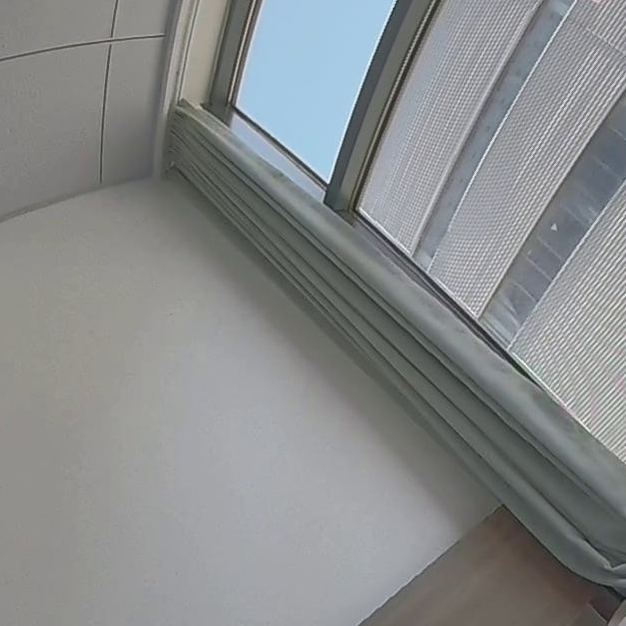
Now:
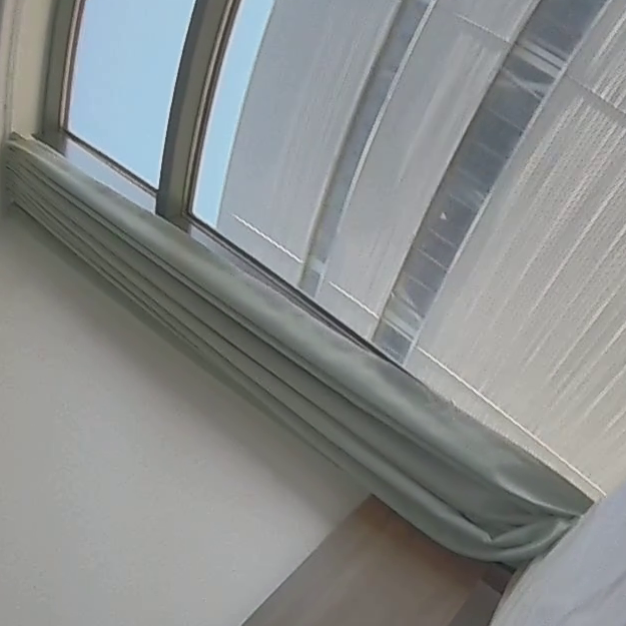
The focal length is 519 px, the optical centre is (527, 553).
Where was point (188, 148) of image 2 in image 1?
[365, 148]
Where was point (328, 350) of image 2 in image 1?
[486, 368]
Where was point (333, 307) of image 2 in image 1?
[490, 327]
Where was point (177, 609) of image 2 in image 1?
[316, 586]
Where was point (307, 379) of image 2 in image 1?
[461, 391]
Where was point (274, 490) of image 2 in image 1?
[413, 488]
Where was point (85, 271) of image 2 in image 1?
[243, 249]
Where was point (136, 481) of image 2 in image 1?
[286, 460]
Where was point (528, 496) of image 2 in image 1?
out of view
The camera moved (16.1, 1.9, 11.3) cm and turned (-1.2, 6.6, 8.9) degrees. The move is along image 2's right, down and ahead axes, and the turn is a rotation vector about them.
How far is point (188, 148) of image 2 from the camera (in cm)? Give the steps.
Match in image 1: (365, 148)
Lens distortion: too large to triangulate
Depth by eye ≈ 114.4 cm
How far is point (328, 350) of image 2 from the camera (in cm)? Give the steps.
Match in image 1: (486, 368)
Lens distortion: too large to triangulate
Depth by eye ≈ 123.0 cm
